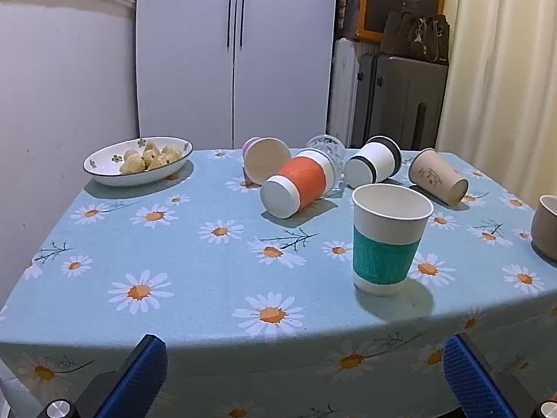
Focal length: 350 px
Before the grasp: does the orange-sleeved cup located at (x=306, y=177) fit within a 7.7 cm grip aperture?
A. No B. Yes
B. Yes
Depth estimate for the orange-sleeved cup located at (x=306, y=177), please.
A. 43.9 cm B. 29.7 cm C. 20.0 cm
A. 43.9 cm
Length of the orange-sleeved cup located at (x=306, y=177)?
A. 11.1 cm B. 3.4 cm C. 1.9 cm D. 6.1 cm
A. 11.1 cm
